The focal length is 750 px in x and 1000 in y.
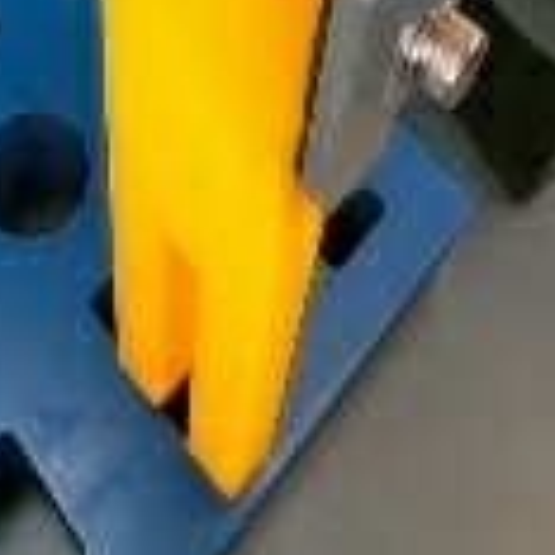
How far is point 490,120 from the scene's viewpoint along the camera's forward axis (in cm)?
35.4

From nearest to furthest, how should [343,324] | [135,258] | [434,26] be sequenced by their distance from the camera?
[434,26] < [135,258] < [343,324]

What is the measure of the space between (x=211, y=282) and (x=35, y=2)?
173 millimetres

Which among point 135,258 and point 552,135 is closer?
point 135,258

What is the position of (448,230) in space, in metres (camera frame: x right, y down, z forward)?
(0.064, -0.014, 0.292)

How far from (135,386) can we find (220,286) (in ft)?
0.299

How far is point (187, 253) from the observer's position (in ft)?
0.582

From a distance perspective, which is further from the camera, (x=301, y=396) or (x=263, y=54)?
(x=301, y=396)

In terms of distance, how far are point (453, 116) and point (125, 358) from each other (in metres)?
0.204

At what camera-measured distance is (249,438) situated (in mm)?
214

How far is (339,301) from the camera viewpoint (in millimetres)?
277

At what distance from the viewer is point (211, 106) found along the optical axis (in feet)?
0.469

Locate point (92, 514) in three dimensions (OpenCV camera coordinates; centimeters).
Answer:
(-6.0, 5.7, 24.0)

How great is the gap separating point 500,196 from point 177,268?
0.209m

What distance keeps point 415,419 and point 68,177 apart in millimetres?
164

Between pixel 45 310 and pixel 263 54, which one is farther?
pixel 45 310

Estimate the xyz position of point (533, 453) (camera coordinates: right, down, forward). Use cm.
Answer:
(10.3, 5.3, 32.3)

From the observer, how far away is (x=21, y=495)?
0.285 m

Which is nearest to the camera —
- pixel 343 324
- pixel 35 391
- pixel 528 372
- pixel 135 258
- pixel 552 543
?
pixel 135 258

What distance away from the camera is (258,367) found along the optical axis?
7.27 inches

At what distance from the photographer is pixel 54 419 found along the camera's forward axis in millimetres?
247

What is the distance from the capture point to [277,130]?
0.133 meters

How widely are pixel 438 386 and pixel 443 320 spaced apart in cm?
2.3
